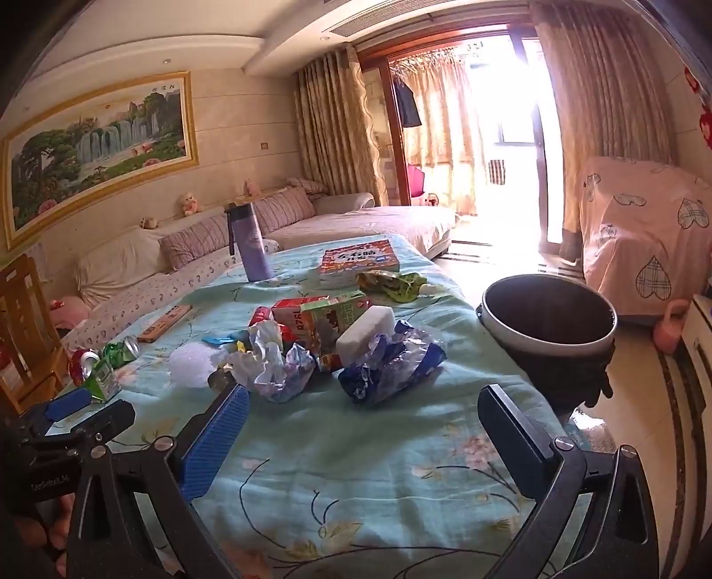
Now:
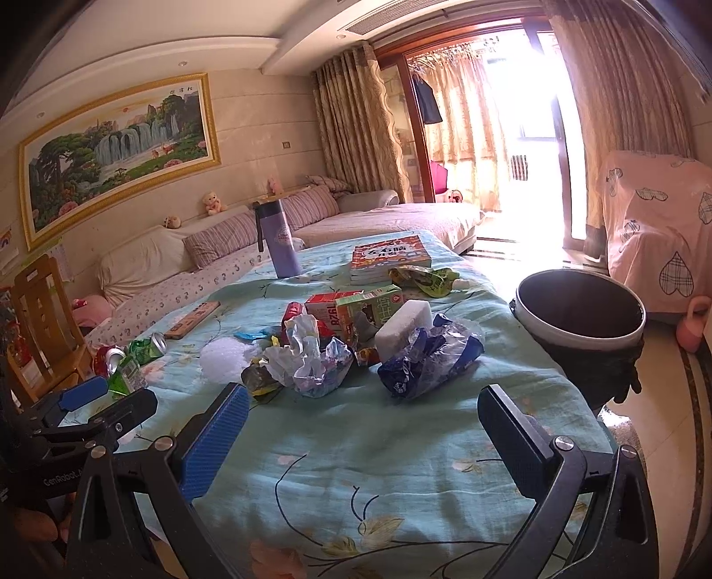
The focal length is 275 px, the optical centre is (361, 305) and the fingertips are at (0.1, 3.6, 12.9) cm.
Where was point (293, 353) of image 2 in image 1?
[256, 359]
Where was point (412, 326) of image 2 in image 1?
[373, 332]
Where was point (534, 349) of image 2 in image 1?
[498, 356]
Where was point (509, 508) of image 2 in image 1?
[469, 515]
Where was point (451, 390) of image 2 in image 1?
[411, 396]
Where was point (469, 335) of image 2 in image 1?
[430, 341]
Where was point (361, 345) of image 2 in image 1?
[324, 350]
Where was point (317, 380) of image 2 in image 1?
[278, 386]
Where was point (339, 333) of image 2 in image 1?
[304, 338]
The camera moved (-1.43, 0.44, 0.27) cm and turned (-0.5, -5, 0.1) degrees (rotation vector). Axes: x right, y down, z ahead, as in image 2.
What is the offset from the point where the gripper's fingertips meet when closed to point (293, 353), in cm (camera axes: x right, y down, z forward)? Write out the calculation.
Same point in image 1: (256, 359)
Lens distortion: too large to triangulate
Depth ~ 25.1 cm
Right of the camera ~ -6.4 cm
Down from the camera ~ 4.5 cm
Offset = (right, down, depth) - fingertips = (-6.4, 4.5, 25.1) - (0.1, 3.6, 12.9) = (-6.5, 0.9, 12.2) cm
Between the fingers? no
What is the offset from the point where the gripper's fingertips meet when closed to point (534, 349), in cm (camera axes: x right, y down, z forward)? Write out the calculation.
Same point in image 1: (498, 356)
Lens distortion: too large to triangulate
Depth ~ 24.8 cm
Right of the camera ~ 18.3 cm
Down from the camera ~ 4.7 cm
Offset = (right, down, depth) - fingertips = (18.3, 4.7, 24.8) - (0.1, 3.6, 12.9) = (18.2, 1.1, 11.9) cm
Between the fingers? no
